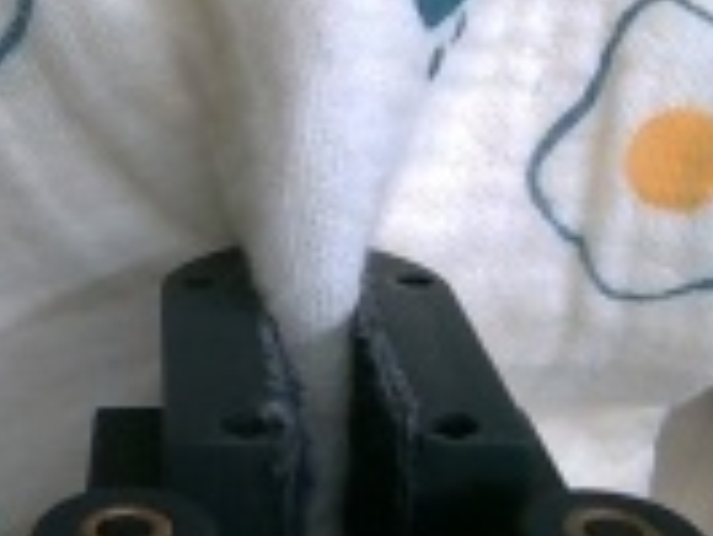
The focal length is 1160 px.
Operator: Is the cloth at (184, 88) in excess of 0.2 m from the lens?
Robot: no
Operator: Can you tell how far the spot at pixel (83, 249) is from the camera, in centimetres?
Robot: 11.7 cm
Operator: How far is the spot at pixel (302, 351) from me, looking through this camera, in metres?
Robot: 0.103 m
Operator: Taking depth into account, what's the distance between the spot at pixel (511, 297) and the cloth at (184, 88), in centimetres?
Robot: 4.5 cm
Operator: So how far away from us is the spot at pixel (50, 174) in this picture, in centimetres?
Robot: 11.2 cm
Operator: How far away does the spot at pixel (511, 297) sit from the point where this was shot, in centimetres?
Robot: 13.2 cm
